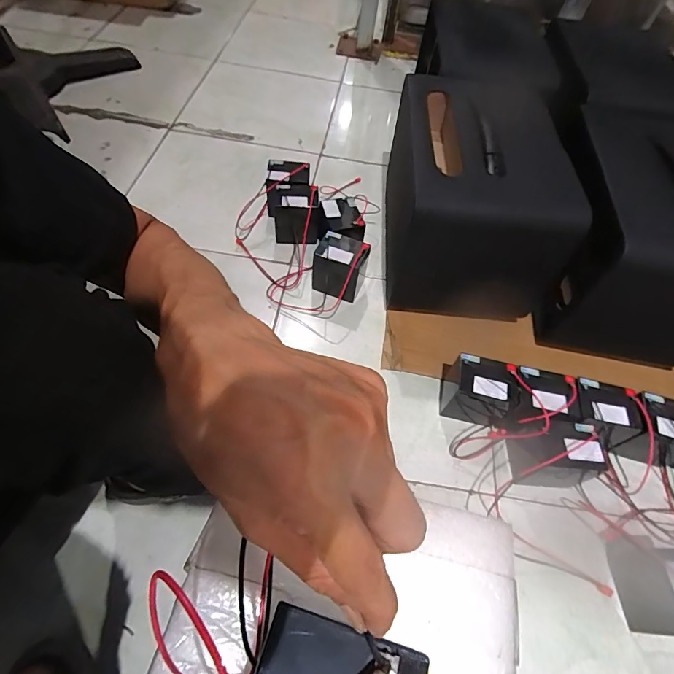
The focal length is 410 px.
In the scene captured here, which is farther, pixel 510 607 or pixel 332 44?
pixel 332 44

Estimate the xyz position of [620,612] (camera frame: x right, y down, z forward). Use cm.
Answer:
(37.6, 36.5, 54.2)

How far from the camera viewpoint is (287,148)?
107.1cm

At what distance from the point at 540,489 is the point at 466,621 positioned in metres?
0.444

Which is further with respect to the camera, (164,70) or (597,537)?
(164,70)

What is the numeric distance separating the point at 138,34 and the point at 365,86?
28.79 inches

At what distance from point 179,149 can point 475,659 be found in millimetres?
1129

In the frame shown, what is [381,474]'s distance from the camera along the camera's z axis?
143mm

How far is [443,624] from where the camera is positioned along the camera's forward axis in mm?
262

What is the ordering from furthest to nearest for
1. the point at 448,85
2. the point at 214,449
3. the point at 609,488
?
the point at 448,85, the point at 609,488, the point at 214,449

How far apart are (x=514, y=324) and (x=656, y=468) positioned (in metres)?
0.323

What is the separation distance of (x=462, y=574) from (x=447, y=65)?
1.046 m

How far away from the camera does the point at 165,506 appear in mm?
578

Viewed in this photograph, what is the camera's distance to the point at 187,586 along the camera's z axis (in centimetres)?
25.9

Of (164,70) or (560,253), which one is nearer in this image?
(560,253)

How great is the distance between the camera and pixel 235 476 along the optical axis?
0.457ft

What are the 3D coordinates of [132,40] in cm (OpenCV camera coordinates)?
(-62.9, -91.2, 125.5)

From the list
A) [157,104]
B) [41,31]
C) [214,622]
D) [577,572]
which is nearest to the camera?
[214,622]

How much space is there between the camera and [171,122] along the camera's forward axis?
1.083 meters

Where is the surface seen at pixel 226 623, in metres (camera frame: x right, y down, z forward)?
(-0.068, 0.176, 0.251)

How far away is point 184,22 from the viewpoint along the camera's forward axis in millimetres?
1364

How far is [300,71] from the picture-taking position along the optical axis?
1260mm

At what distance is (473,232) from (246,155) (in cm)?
58.7
